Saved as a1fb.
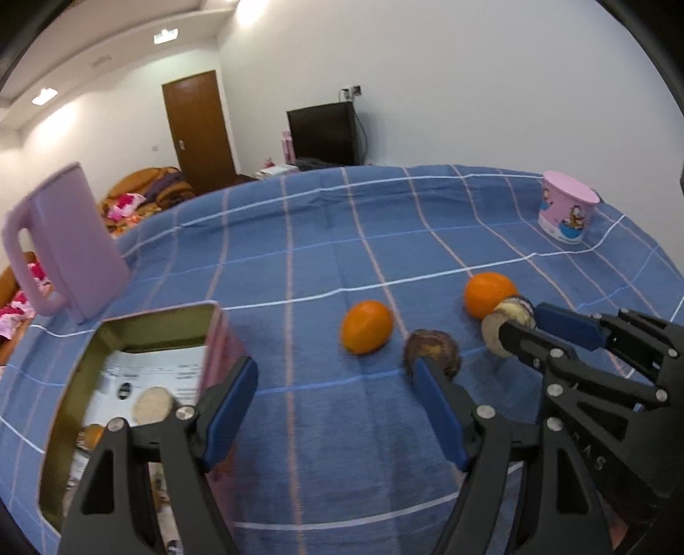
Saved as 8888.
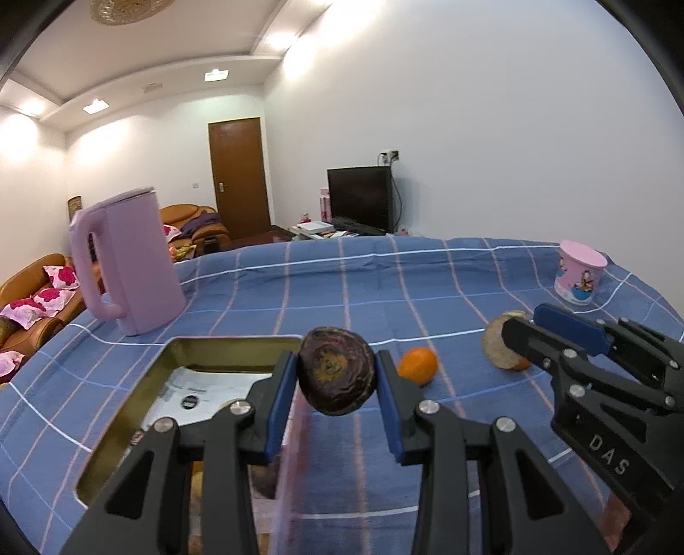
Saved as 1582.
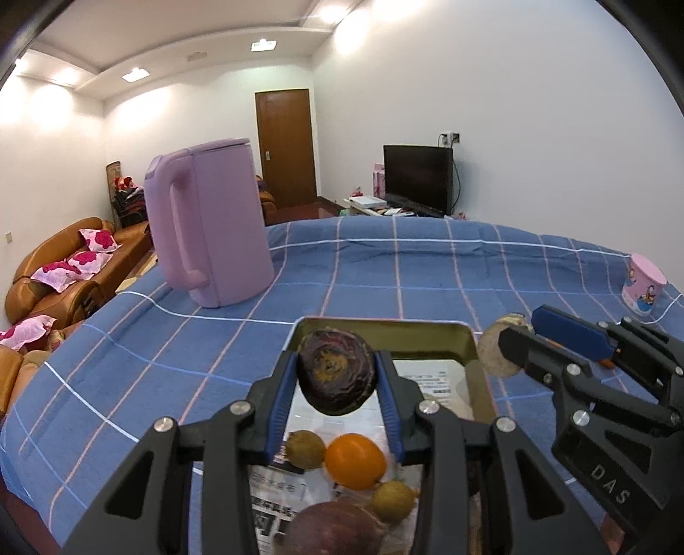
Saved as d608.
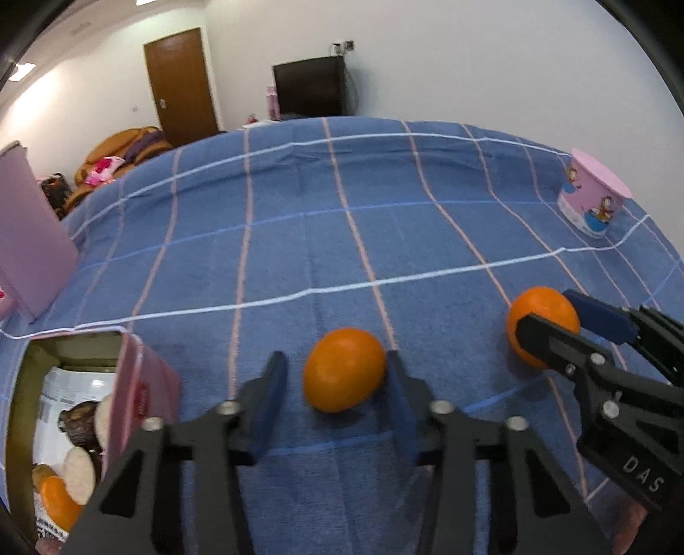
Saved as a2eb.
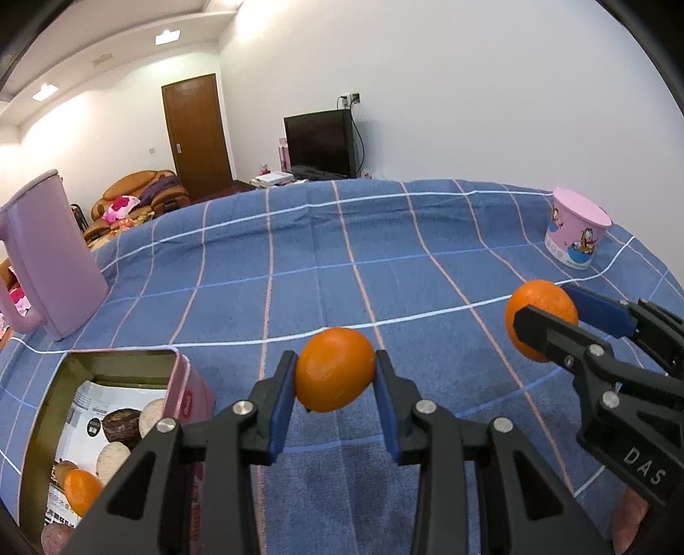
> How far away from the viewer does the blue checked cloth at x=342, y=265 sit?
10.8 in
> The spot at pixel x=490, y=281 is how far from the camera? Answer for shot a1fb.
6.9 in
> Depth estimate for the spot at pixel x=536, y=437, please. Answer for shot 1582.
5.3 in
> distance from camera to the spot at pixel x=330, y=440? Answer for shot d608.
4.2 in
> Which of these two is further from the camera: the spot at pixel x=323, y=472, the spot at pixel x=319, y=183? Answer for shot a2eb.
The spot at pixel x=319, y=183
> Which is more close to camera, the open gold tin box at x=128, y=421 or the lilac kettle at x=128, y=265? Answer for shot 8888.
The open gold tin box
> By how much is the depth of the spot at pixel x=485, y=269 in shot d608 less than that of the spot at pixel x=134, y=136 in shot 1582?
96.8 in
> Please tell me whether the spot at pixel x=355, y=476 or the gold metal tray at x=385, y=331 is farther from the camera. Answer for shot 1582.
The gold metal tray at x=385, y=331
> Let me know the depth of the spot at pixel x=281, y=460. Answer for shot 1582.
5.8 in
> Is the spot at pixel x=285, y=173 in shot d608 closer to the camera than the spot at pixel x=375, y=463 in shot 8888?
No
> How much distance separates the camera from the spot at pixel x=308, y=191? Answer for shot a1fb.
13.3 in
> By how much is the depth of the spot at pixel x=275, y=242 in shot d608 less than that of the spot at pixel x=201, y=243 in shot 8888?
103.5 in
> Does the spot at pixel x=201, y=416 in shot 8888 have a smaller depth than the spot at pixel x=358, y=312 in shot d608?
No
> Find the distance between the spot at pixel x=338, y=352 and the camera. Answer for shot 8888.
4.4 in
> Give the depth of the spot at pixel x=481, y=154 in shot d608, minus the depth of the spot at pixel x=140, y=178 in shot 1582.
-107.7 in
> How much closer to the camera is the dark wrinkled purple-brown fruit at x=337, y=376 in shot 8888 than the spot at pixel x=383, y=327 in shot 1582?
4.3 in
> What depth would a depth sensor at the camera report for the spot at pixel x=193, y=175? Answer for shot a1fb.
133.6 in
